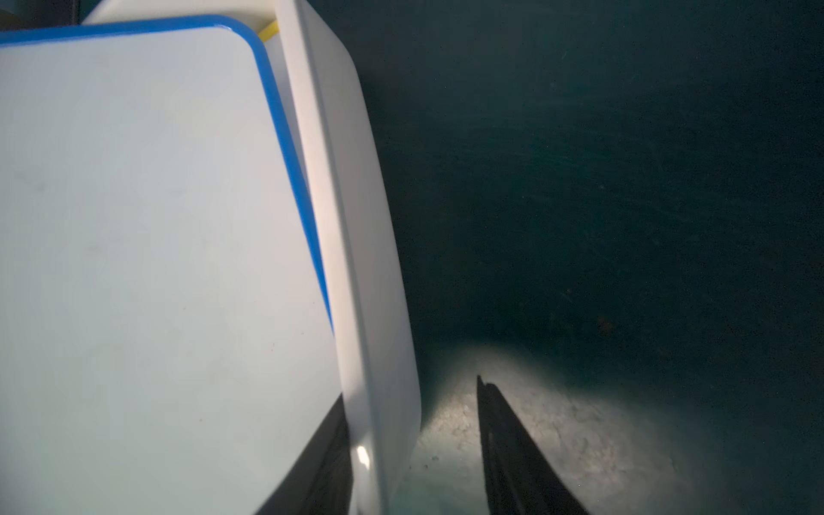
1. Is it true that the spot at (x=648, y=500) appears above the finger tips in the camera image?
No.
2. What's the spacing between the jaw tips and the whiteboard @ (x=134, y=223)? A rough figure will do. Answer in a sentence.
Measured at the fingertips, my distance to the whiteboard @ (x=134, y=223) is 15 cm.
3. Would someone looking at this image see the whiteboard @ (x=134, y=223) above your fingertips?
Yes.
